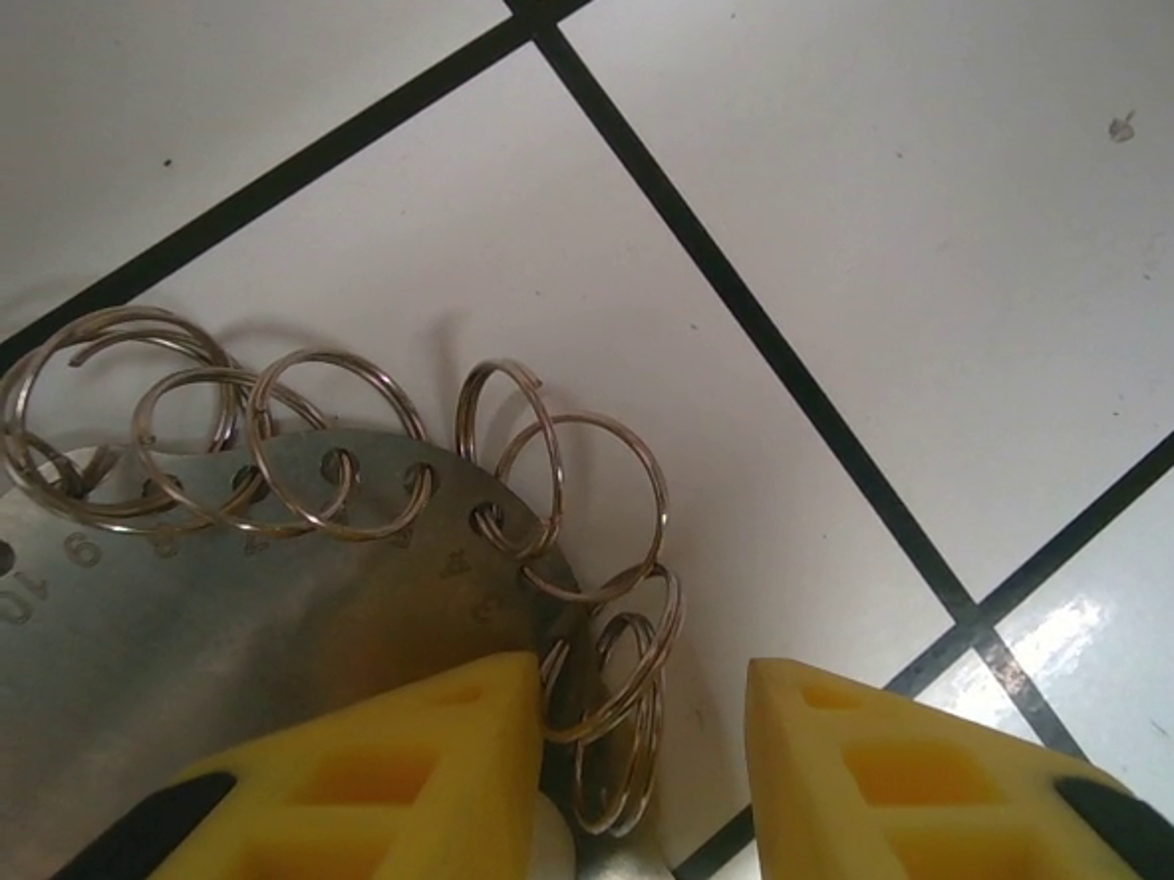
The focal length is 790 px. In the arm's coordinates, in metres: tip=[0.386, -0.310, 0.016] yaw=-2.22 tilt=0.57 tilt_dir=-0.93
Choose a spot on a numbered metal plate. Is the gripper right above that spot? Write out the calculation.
Numbered metal plate: at (155, 652)
Going straight down, the gripper lands at: (636, 683)
Error right in the picture ≈ -0.056 m
Error up in the picture ≈ 0.006 m
Picture right, in the arm's axes = (cos(yaw), sin(yaw)) = (cos(-2.22), sin(-2.22)) = (-0.605, -0.797)
Picture up, in the arm's axes = (-sin(yaw), cos(yaw)) = (0.797, -0.605)
Move = error right × picture right + error up × picture up = -0.056 × (-0.605, -0.797) + 0.006 × (0.797, -0.605) = (0.039, 0.041) m
New position = tip + move = (0.386, -0.310) + (0.039, 0.041) = (0.425, -0.269) m
Distance to move = √(0.039² + 0.041²) = 0.057 m
Lined up (within 0.02 m)? 0.057 ≥ 0.02, so no
